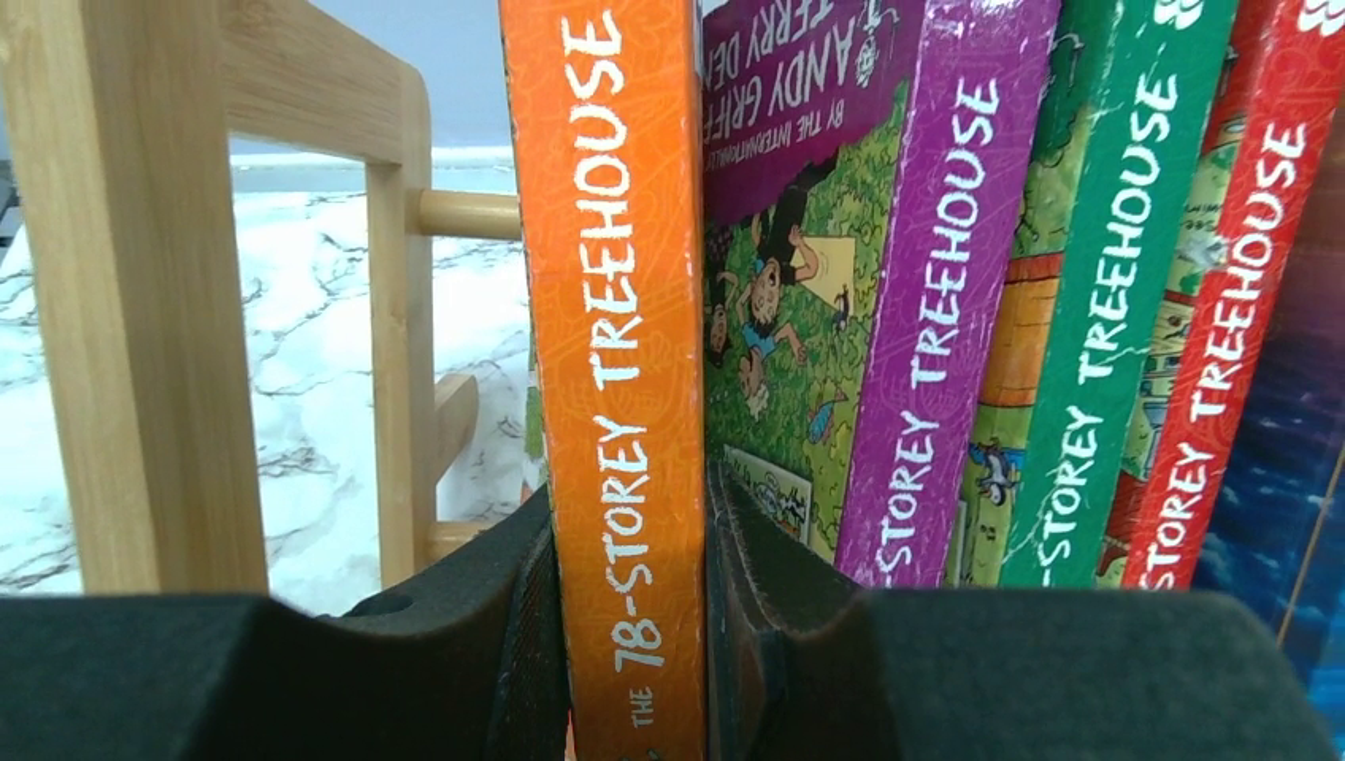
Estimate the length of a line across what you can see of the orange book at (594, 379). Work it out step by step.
Real span ≈ 2.1 cm
Edge pixels: (537, 380), (701, 378)
Span in the image = √((701 - 537)² + (380 - 378)²) = 164 px
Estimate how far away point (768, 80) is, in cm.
12.1
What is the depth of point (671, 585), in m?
0.10
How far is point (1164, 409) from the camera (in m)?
0.11
